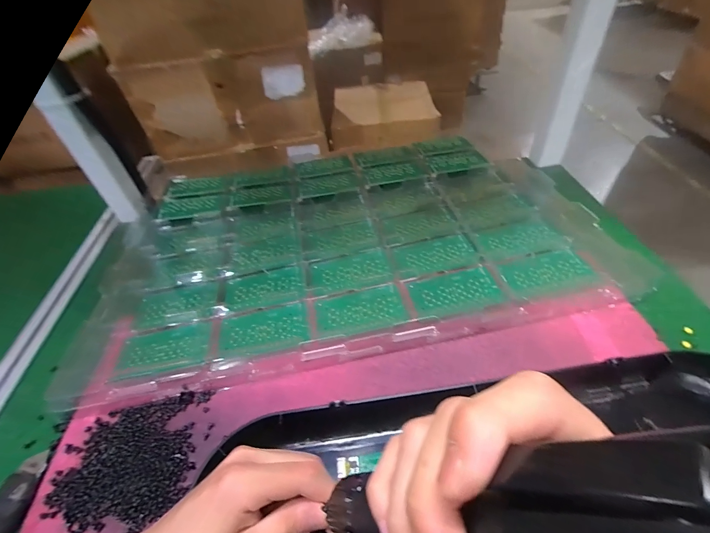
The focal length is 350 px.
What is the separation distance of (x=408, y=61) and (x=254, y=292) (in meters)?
2.023

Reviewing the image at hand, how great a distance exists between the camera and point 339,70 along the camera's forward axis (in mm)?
1905

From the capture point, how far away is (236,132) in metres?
1.006

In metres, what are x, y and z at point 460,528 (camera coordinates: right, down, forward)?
(0.030, 0.075, 0.100)

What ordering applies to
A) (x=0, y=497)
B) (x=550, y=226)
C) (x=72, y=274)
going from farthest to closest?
(x=72, y=274)
(x=550, y=226)
(x=0, y=497)

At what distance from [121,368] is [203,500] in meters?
0.244

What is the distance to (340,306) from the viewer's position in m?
0.425

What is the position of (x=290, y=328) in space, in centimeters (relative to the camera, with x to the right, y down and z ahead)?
(-7.6, 7.3, 41.0)

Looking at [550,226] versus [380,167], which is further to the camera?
[380,167]

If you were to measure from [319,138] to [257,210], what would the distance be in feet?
2.072

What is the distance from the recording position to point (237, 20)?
2.801 ft

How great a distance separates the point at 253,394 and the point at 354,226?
0.283 m

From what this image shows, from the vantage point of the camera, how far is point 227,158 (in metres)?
0.983

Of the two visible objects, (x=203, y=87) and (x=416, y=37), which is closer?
(x=203, y=87)

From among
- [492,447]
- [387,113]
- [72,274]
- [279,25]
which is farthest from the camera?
[387,113]

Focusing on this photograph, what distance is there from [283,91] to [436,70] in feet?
4.680

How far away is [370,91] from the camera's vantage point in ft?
5.903

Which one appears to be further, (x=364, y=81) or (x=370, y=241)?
(x=364, y=81)

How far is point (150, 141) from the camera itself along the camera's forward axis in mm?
950

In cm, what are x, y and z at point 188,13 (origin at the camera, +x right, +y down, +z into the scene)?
(-40.7, -61.6, 84.9)

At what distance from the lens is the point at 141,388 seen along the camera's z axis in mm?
370

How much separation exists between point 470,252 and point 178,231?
1.471 ft

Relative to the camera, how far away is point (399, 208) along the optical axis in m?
0.560
